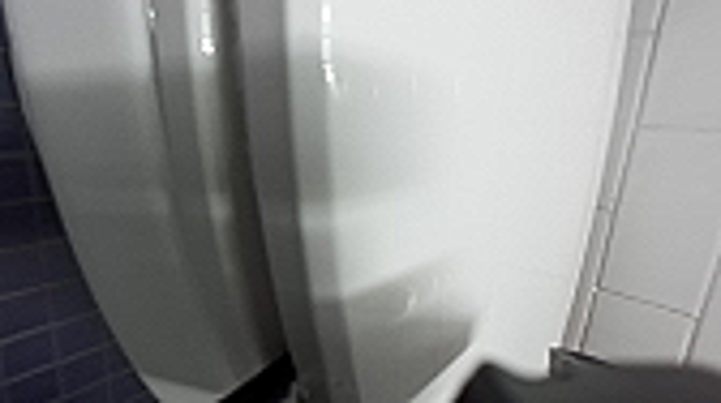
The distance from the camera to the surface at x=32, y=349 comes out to 0.449 meters.
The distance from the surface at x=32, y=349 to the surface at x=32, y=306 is 0.054 meters.
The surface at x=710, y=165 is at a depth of 0.335 meters.
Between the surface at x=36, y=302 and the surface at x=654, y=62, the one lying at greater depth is the surface at x=36, y=302.
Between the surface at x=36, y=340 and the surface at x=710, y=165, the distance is 0.723 meters.
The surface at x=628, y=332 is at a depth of 0.384 meters.
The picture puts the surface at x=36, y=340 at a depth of 0.452 meters.
